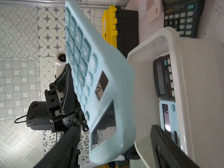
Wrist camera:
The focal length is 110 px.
Along where the gripper points, the separation between its tips and the white box at pixel [177, 43] is 10 cm.
The alignment correction needed for the white box at pixel [177, 43] in the gripper frame is 10 cm right and 5 cm up.
